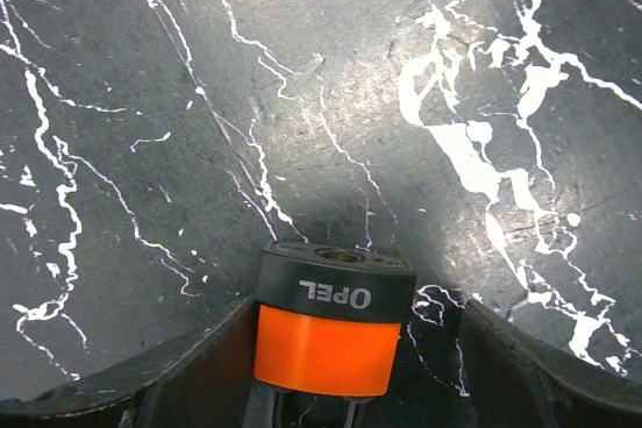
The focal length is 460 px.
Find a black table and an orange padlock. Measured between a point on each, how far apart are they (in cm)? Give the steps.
Black table: pixel (558, 108), depth ≈ 14.6 cm
Orange padlock: pixel (329, 347), depth ≈ 12.7 cm
Gap across the image ≈ 10.3 cm
Depth gap = 14.6 - 12.7 = 1.9 cm
Distance = sqrt(gap across the image^2 + depth gap^2) = sqrt(10.3^2 + 1.9^2) = 10.5 cm
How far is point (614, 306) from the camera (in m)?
0.157
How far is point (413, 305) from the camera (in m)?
0.153
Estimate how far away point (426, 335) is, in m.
0.155
